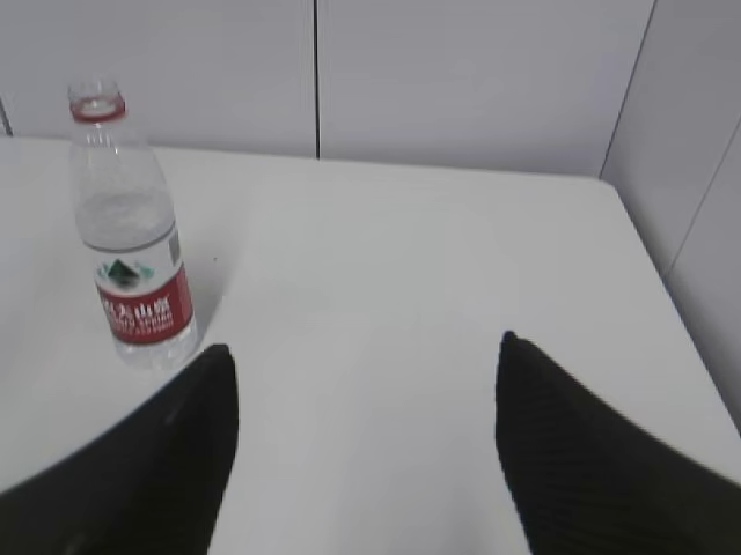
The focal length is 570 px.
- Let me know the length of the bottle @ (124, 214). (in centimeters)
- 21.7 centimeters.
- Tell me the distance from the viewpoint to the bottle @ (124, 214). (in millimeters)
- 367 millimeters.
